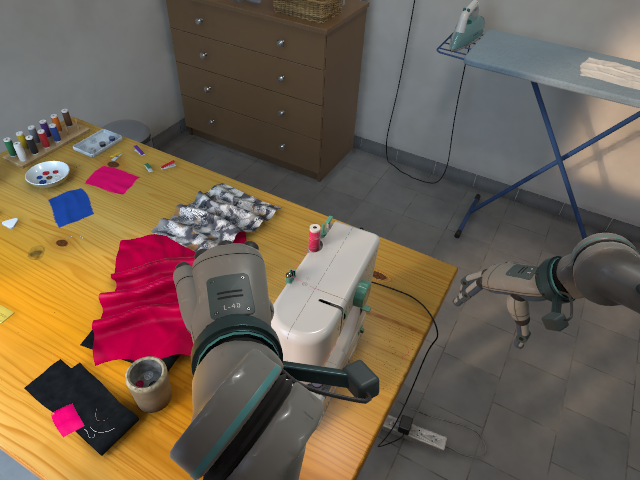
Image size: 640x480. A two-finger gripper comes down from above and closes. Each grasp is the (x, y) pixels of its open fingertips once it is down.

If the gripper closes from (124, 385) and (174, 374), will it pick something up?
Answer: Yes

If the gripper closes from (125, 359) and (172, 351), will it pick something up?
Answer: No

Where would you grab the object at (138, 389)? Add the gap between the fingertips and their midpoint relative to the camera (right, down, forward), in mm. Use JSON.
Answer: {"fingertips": [[128, 401], [175, 380]], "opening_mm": 90, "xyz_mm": [-321, 289, 950]}

